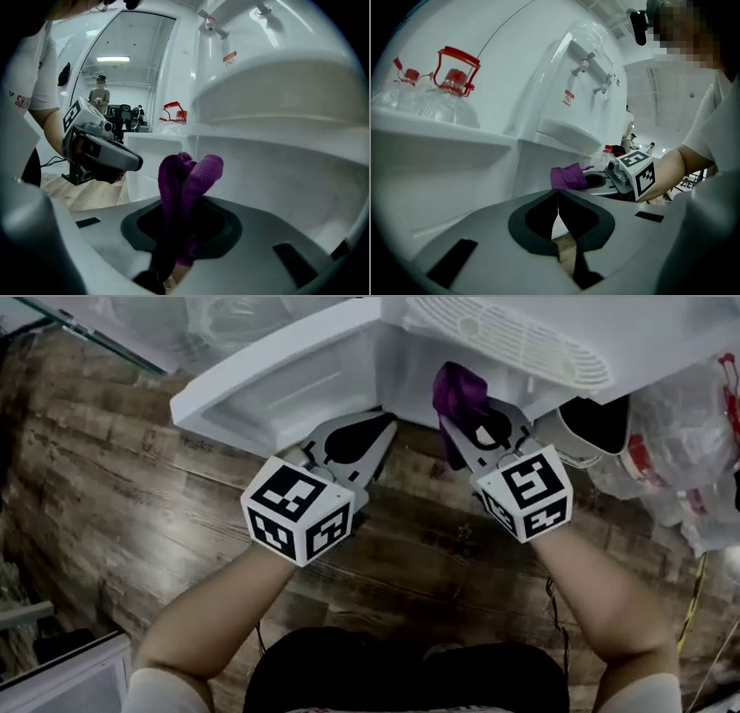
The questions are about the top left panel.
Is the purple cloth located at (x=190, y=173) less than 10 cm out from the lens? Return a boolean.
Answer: True
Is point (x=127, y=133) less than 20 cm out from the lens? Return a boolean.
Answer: False
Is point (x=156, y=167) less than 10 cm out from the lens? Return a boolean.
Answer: False
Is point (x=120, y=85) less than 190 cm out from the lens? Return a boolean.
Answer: False
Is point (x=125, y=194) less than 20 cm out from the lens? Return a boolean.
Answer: False
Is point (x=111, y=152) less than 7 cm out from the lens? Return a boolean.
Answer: False
